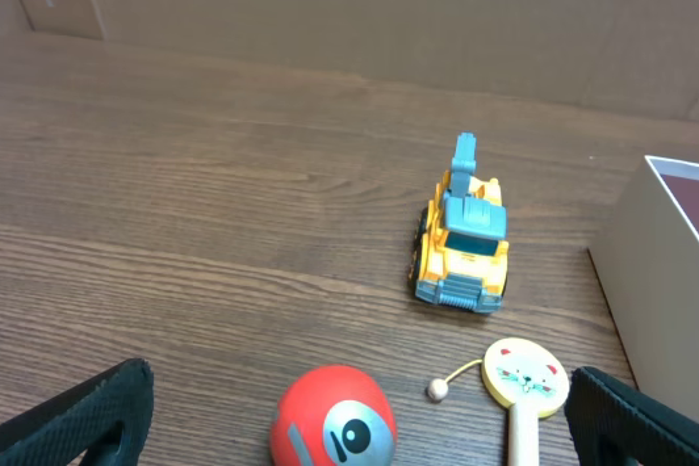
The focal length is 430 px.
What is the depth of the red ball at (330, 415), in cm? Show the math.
Physical size ~ 5.1 cm
Edge pixels: (277, 415), (393, 415)
Apparent size = 393 - 277 = 116 px
Distance = focal length * physical size / apparent size = 430 * 5.1 / 116 = 18.9 cm
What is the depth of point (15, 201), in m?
0.34
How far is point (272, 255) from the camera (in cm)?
32.1
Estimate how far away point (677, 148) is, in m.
0.51
